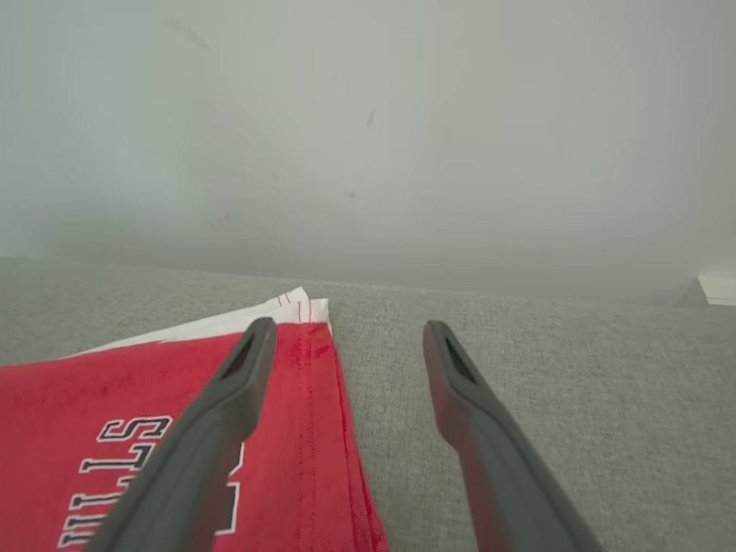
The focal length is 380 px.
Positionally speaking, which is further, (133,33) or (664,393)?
(133,33)

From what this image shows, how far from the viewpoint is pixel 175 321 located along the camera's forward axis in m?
0.22

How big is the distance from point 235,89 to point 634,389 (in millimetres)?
413

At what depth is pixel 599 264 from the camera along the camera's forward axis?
441mm

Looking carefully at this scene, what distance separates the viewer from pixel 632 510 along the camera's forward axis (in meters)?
0.12

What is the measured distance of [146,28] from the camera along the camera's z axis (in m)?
0.36

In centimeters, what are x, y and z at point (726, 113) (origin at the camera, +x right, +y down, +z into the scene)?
(28.4, -12.9, 30.8)

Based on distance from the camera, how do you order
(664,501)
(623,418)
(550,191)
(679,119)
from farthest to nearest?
(550,191), (679,119), (623,418), (664,501)

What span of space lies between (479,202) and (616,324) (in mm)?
256

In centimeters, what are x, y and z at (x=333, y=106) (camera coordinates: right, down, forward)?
(-3.5, -16.6, 38.3)

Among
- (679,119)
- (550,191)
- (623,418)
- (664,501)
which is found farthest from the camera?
(550,191)

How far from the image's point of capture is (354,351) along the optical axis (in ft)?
0.62

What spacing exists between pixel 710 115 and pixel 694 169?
4.9 cm

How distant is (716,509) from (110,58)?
53.8 cm

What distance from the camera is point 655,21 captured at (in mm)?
282

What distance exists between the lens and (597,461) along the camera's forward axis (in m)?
0.14

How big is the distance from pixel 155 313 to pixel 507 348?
0.20 m

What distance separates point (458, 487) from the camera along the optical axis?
13.5 cm

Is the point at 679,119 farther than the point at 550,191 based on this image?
No

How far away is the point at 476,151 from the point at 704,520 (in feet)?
1.08

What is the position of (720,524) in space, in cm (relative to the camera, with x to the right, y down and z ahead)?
(11.8, 8.3, 11.8)

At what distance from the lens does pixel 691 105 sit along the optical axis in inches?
12.24
